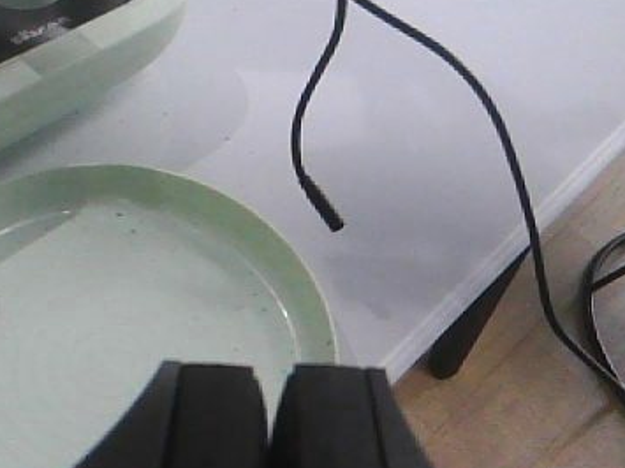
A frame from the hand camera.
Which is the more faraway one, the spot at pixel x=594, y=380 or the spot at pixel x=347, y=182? spot at pixel x=594, y=380
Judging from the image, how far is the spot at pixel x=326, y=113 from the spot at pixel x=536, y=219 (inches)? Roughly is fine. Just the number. 5
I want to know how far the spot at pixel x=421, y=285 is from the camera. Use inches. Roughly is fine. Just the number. 16
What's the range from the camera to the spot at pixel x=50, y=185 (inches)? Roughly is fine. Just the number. 15
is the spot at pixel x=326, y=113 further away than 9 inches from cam yes
